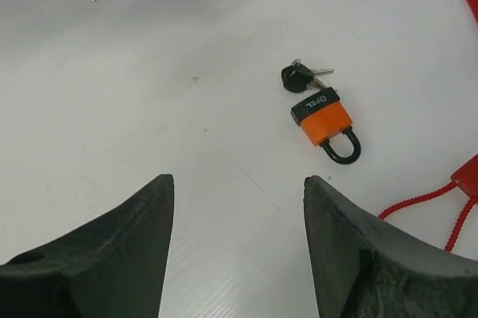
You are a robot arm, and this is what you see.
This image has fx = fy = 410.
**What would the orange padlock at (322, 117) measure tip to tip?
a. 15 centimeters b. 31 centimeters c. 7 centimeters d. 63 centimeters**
c

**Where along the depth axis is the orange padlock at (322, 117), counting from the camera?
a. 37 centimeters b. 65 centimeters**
a

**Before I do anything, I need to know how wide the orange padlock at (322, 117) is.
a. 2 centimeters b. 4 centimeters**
b

